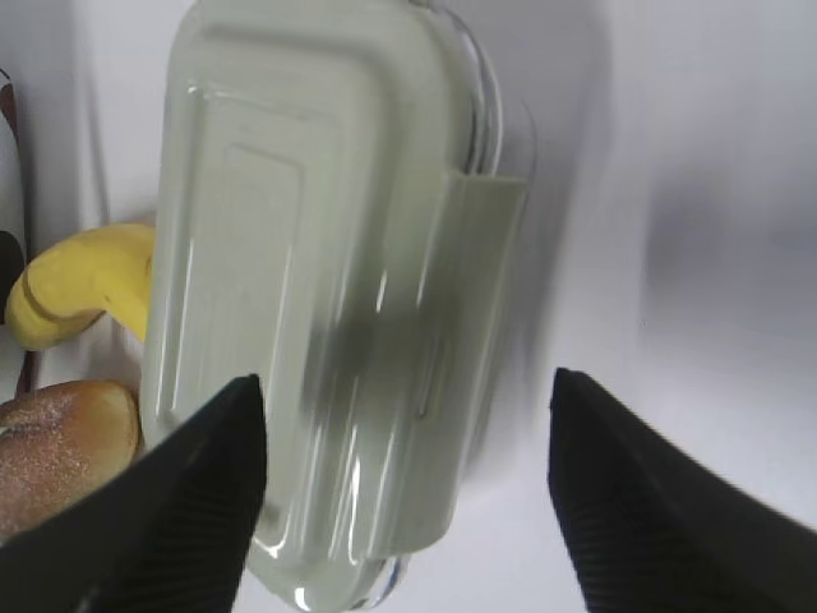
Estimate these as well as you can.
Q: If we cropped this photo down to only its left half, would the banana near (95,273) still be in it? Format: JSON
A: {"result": "yes"}
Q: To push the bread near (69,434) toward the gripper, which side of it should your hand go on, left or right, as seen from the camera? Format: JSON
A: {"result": "left"}
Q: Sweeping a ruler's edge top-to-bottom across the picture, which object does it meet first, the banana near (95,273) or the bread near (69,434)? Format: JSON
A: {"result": "the banana"}
